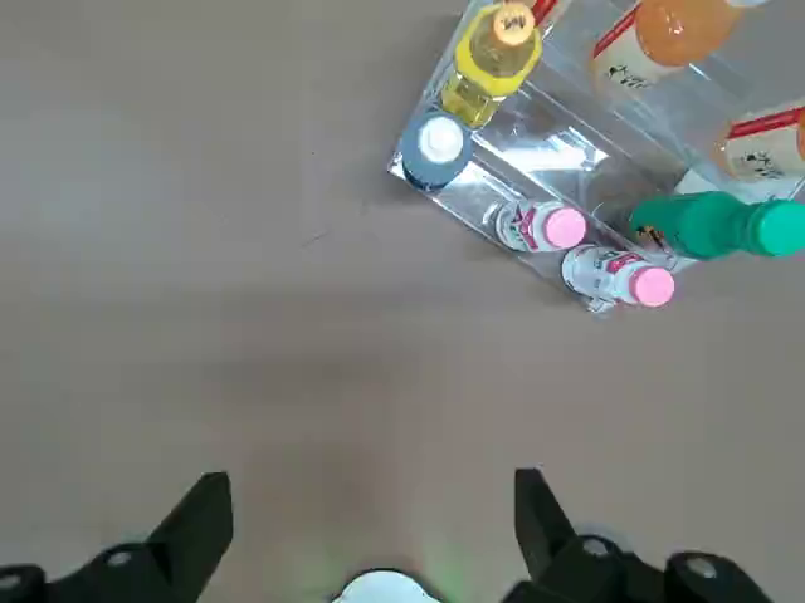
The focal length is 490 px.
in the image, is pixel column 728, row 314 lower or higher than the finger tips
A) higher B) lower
A
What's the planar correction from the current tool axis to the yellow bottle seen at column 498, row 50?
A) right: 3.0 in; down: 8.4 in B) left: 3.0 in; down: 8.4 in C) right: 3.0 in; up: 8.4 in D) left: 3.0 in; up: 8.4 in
C
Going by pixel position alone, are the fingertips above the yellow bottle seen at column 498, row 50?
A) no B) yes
A
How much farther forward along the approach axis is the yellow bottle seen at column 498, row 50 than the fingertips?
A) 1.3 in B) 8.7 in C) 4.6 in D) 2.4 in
B
